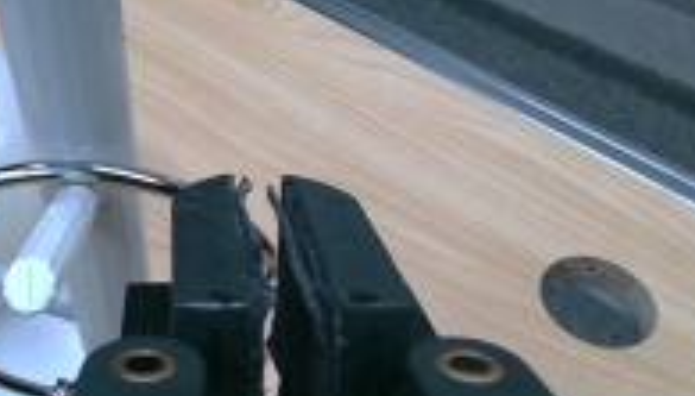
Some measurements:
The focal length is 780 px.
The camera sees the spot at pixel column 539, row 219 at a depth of 16 in.
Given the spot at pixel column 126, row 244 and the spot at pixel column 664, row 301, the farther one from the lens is the spot at pixel column 664, row 301.
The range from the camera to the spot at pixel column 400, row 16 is 61 in.
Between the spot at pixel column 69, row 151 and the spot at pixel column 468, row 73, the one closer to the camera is the spot at pixel column 69, row 151.
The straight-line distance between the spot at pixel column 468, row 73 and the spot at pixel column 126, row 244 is 53 in.
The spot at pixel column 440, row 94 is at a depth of 18 in.
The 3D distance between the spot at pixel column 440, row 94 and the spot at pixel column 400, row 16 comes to 45 in.
